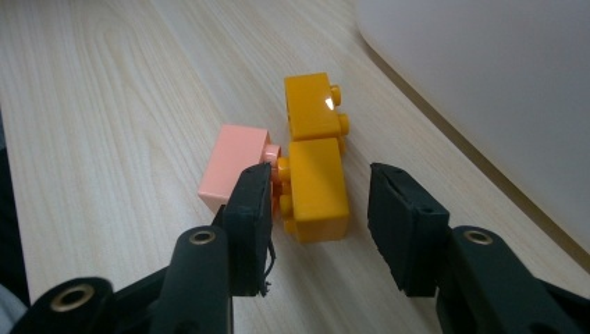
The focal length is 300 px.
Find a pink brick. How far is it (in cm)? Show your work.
Position in the image: (233, 163)
Edge pixels: (200, 183), (265, 130)
Span in the image = √((265 - 200)² + (183 - 130)²) = 84 px
True span ≈ 3.1 cm
Distance = focal length × true span / span in the image = 300 × 3.1 / 84 = 11.1 cm
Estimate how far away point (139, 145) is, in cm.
15.7
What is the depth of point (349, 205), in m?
0.136
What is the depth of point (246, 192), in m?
0.079
